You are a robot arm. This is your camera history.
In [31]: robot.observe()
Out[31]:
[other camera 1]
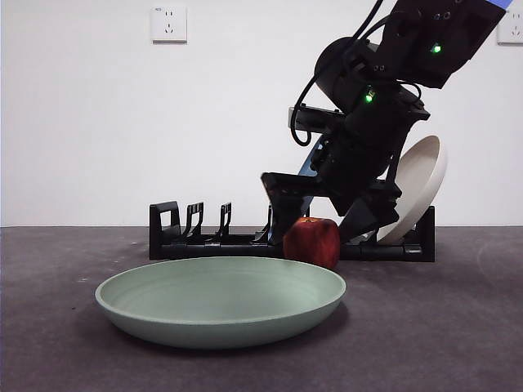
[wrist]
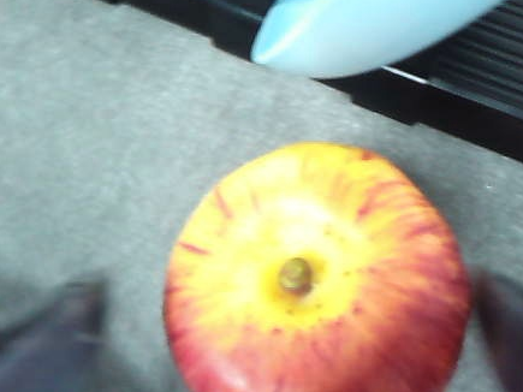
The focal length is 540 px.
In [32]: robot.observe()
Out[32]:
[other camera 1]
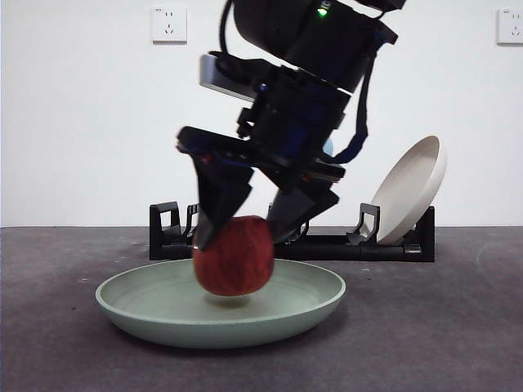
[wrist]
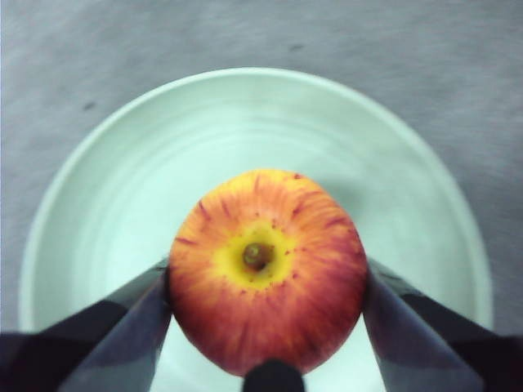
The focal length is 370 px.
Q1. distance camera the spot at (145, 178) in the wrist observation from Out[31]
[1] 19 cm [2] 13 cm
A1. [1] 19 cm

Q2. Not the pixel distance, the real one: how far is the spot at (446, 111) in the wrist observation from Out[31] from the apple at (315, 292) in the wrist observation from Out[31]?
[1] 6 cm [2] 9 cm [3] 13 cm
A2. [2] 9 cm

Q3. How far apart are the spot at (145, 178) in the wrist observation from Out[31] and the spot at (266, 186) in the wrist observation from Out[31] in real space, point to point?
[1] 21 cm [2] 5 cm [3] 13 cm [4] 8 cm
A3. [4] 8 cm

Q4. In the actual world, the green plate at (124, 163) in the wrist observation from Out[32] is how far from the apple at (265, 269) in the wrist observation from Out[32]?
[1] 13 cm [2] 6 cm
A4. [1] 13 cm

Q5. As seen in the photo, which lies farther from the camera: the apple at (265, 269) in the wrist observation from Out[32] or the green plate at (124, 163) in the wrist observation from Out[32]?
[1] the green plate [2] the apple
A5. [1] the green plate

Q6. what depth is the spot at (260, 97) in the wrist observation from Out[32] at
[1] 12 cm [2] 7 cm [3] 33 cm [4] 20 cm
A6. [4] 20 cm

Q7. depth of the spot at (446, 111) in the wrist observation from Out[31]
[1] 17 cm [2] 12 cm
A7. [1] 17 cm

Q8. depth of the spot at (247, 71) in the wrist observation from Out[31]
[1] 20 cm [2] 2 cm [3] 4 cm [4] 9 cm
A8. [1] 20 cm

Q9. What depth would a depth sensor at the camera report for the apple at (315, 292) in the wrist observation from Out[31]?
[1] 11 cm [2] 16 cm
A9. [1] 11 cm

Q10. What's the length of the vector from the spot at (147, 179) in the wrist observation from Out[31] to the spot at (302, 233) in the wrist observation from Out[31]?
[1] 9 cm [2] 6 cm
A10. [1] 9 cm

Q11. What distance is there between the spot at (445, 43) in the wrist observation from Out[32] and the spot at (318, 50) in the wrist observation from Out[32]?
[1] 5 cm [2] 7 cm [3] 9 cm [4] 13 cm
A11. [2] 7 cm

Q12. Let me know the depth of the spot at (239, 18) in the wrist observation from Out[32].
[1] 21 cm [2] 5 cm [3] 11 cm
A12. [1] 21 cm

